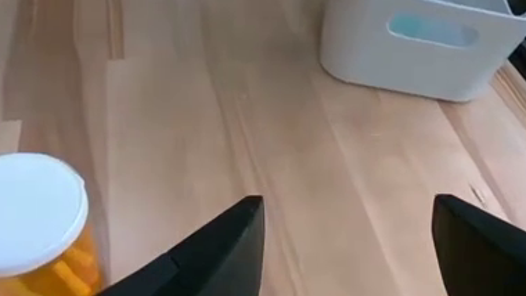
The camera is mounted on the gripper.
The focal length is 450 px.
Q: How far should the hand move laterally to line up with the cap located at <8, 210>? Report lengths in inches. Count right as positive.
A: -4.5
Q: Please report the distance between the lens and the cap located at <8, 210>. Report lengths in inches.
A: 5.9
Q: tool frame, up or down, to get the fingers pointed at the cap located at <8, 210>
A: down
